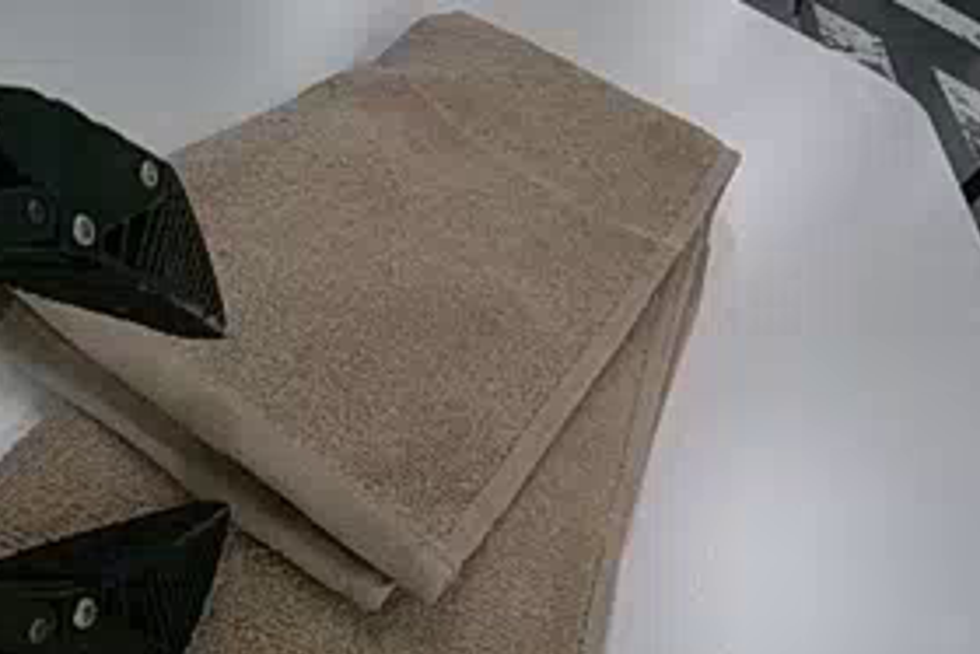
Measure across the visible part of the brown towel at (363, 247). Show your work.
Physical span ≈ 16.4 cm
Edge pixels: (214, 137), (575, 404)
Span in pixels = √((575 − 214)² + (404 − 137)²) = 449 px
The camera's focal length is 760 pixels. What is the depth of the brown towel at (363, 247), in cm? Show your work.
Depth = focal length × physical span / span in pixels = 760 × 16.4 / 449 = 27.8 cm
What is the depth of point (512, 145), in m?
0.34
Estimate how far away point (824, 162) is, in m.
0.51
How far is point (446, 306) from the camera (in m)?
0.27
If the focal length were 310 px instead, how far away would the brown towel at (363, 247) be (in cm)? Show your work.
Depth = focal length × physical span / span in pixels = 310 × 16.4 / 449 = 11.3 cm
